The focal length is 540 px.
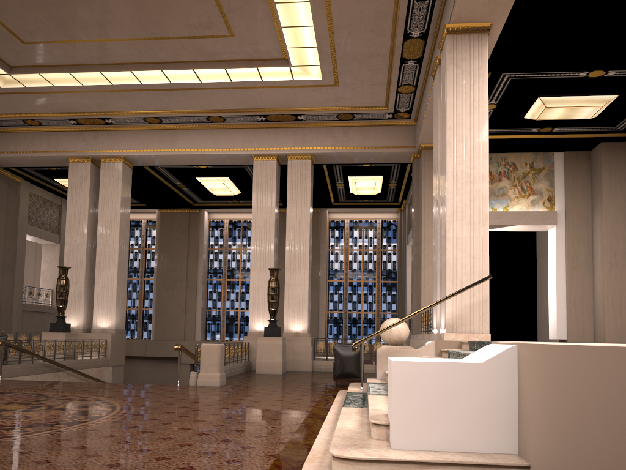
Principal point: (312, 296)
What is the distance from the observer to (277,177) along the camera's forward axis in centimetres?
1617

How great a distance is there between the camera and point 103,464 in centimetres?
404

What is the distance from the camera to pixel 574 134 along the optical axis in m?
14.4

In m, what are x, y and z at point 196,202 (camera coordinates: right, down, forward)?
(-4.91, -3.96, 22.69)

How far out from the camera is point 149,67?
12962 mm

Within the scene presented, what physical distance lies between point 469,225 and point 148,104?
10.3m

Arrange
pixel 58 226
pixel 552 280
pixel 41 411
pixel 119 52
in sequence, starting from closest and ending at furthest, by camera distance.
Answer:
pixel 41 411
pixel 119 52
pixel 552 280
pixel 58 226

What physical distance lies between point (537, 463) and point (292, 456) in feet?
6.20

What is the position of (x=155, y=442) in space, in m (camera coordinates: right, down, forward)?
(-1.42, 1.32, 4.87)

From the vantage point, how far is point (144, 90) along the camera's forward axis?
14075mm

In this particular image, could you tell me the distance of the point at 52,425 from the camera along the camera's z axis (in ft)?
18.7

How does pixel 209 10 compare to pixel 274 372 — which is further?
pixel 274 372

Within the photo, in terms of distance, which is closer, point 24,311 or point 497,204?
point 497,204

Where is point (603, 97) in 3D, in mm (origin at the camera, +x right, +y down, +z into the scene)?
(6485, -4441, 12016)

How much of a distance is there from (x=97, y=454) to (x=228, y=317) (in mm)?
19031

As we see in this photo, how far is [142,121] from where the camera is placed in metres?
15.9

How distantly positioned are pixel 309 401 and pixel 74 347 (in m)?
8.43

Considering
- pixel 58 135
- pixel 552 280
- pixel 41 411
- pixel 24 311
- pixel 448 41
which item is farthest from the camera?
pixel 24 311

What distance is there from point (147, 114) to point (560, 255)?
1237 cm

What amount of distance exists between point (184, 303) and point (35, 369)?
10753 millimetres

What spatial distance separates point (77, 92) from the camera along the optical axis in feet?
46.9

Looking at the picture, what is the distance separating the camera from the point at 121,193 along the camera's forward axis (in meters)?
16.4

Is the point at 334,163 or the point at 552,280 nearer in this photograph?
the point at 552,280
